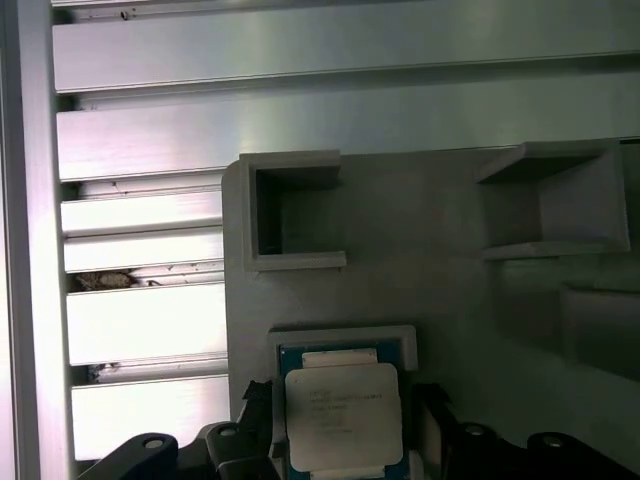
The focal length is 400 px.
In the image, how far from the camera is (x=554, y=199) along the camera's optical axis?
0.16 m

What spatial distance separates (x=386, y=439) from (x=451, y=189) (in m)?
0.10

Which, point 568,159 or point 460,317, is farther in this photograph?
point 460,317

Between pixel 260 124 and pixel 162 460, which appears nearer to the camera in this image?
pixel 162 460

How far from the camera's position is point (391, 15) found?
0.18m

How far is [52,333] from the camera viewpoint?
0.17 metres

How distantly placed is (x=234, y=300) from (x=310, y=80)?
0.335ft

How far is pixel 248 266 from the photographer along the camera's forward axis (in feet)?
0.41

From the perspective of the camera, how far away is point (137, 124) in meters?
0.17

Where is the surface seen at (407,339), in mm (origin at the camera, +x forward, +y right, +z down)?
(152, 34, 36)

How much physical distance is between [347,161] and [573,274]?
108mm

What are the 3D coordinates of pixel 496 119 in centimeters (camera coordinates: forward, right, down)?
(17.5, 7.9, -5.6)

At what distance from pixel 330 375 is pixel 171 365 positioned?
0.233 ft

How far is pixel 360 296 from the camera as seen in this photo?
0.540ft

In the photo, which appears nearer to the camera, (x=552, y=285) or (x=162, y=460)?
(x=162, y=460)

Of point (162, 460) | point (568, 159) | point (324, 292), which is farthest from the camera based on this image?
point (324, 292)

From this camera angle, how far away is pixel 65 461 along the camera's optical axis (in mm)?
166

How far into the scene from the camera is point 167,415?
16.7 centimetres

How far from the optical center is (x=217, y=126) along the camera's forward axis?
173 mm

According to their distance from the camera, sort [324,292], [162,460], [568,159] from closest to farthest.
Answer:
[162,460] → [568,159] → [324,292]

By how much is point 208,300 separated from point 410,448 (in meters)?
0.10

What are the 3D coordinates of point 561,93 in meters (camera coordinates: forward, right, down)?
(0.176, 0.109, -0.068)
